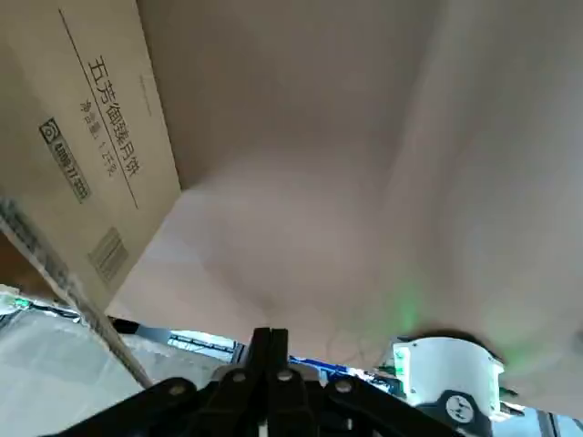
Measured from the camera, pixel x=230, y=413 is eight centimetres away.
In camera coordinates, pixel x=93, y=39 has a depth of twenty-nine centimetres.
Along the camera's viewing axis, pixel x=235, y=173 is forty-five centimetres out.
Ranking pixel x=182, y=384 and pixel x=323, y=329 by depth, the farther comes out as pixel x=323, y=329.
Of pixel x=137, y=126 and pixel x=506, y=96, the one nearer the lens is pixel x=506, y=96.
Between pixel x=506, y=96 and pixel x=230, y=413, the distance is thirty-three centimetres.
